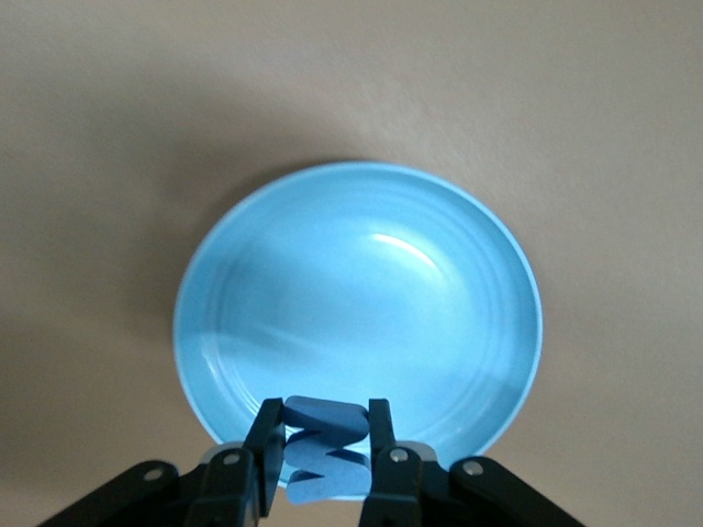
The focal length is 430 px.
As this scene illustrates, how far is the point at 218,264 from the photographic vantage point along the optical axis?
0.719 feet

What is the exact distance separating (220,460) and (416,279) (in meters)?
0.151

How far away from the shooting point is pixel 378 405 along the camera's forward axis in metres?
0.151

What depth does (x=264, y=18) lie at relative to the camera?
0.674 feet

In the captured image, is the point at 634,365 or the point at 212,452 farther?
the point at 634,365

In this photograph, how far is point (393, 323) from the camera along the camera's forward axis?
245 mm

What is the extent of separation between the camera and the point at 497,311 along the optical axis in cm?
24.3

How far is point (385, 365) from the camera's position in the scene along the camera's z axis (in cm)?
25.1

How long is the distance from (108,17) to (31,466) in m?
0.265

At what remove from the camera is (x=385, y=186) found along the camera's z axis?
0.712ft

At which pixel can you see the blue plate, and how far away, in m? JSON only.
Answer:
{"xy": [438, 295], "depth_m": 0.243}

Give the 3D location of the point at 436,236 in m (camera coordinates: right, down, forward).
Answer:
(0.045, -0.016, 0.233)

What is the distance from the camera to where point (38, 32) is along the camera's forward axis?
0.202m

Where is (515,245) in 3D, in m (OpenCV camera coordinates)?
(0.082, -0.010, 0.215)

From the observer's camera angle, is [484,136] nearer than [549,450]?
Yes

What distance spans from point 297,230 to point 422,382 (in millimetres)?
118

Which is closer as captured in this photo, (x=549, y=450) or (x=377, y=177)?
(x=377, y=177)

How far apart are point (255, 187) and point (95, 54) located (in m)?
0.098
